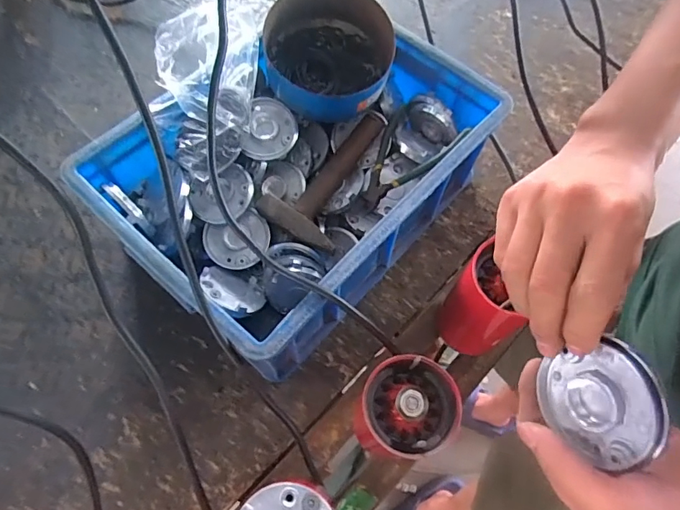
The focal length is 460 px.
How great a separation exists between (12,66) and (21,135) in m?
0.17

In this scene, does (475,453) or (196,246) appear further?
(475,453)

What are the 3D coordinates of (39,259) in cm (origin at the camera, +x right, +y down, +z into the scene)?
(-38.5, 0.6, 58.6)

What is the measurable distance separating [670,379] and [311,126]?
0.44m

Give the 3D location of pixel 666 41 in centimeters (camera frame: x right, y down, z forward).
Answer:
(21.9, -14.3, 30.7)

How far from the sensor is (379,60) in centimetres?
56.0

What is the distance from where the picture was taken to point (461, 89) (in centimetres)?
54.9

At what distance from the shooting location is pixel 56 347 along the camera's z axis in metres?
0.53

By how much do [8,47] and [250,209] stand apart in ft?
1.73

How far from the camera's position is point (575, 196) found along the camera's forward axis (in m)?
0.24

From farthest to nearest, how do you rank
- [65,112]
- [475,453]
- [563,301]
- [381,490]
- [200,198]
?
[475,453] → [65,112] → [200,198] → [381,490] → [563,301]

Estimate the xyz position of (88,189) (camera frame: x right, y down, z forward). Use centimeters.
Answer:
(-24.9, -6.5, 45.3)

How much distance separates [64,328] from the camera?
1.777 ft

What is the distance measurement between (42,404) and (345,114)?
0.47 meters

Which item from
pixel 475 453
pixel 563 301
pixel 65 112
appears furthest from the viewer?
pixel 475 453

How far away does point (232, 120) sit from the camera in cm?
49.2

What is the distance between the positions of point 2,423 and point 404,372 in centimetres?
44.7

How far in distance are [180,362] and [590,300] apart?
0.44m

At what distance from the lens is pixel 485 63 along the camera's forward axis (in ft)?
2.46

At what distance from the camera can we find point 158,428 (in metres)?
0.50

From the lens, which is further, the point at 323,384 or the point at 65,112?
the point at 65,112

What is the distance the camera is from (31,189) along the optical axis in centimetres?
62.4

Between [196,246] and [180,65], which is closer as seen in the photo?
[180,65]
